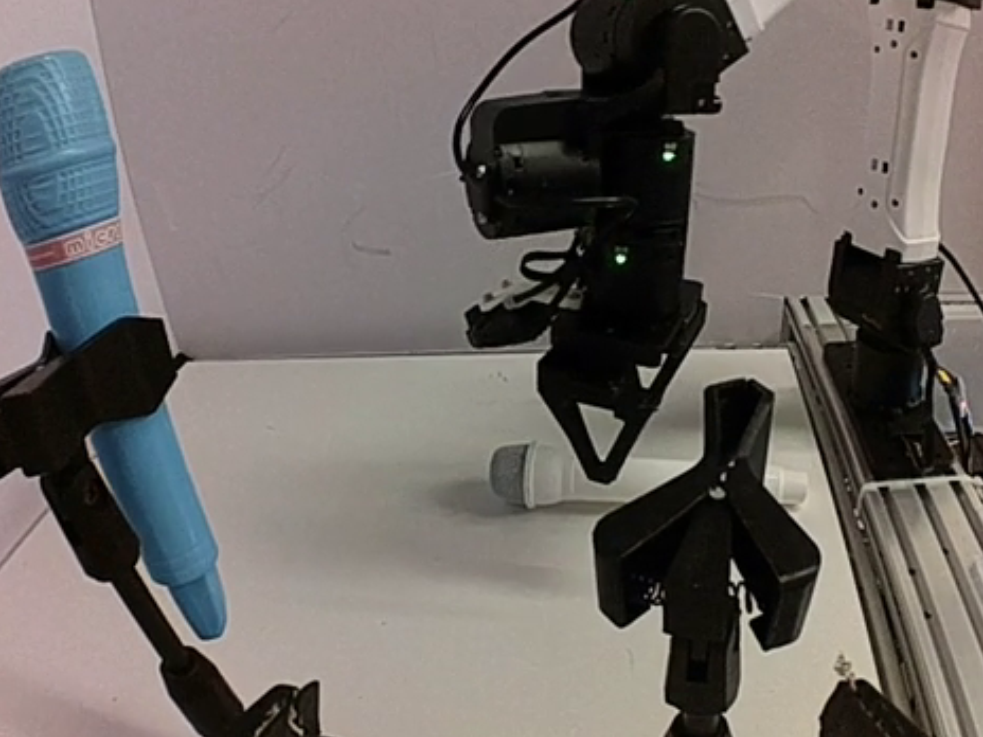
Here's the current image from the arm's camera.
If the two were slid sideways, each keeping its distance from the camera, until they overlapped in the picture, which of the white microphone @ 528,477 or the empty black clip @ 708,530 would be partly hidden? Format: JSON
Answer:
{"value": "the white microphone"}
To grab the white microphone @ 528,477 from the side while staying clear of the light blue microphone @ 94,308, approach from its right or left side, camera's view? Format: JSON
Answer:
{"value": "right"}
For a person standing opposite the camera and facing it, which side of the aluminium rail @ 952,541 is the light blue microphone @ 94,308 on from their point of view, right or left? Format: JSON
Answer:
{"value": "right"}
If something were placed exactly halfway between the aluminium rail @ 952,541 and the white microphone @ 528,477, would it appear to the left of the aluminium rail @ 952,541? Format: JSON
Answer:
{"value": "yes"}
